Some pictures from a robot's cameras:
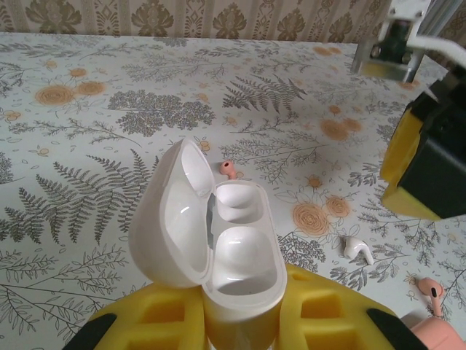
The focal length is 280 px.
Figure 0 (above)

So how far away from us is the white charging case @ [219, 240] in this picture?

About 79 mm.

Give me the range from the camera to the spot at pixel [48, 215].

Roughly 239 mm.

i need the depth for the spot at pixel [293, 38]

609 mm, roughly.

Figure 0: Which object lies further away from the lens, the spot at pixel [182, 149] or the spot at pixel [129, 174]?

The spot at pixel [129, 174] is further away.

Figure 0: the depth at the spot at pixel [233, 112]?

388 mm from the camera.

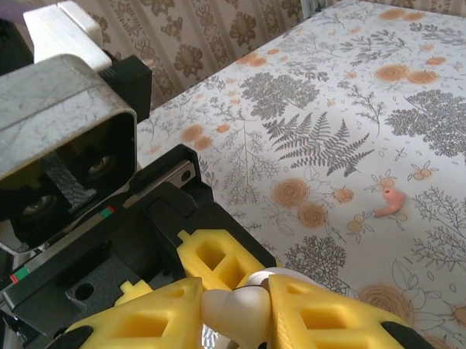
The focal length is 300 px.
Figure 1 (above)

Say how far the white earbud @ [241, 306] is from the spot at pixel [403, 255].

They're about 227 mm apart.

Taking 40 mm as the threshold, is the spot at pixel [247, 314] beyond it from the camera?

Yes.

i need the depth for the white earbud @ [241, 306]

Its depth is about 80 mm.

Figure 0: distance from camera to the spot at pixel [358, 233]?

Around 298 mm.

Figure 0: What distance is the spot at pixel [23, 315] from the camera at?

Looks like 190 mm.

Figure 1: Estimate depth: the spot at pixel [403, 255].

254 mm from the camera.

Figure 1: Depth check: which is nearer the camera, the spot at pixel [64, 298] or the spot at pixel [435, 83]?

the spot at pixel [64, 298]

